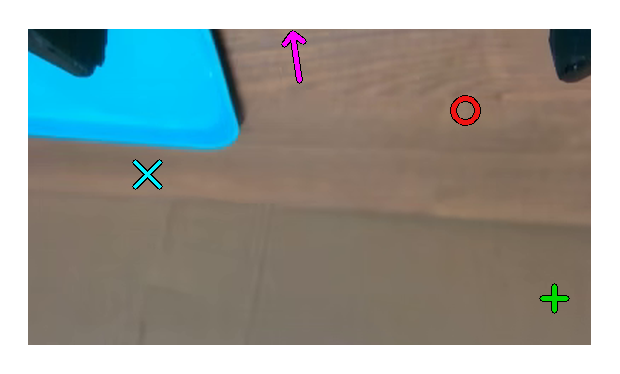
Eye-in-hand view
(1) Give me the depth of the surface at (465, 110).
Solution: roughly 0.413 m
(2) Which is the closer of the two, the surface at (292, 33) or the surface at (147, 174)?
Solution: the surface at (292, 33)
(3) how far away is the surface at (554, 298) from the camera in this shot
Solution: roughly 0.557 m
